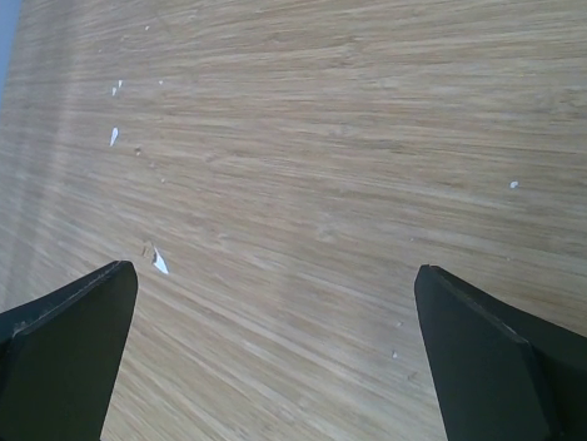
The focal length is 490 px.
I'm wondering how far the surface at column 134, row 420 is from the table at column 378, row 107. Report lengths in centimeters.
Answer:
26cm
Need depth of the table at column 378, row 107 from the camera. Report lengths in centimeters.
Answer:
22cm
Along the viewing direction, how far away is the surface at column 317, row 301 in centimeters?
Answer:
23cm
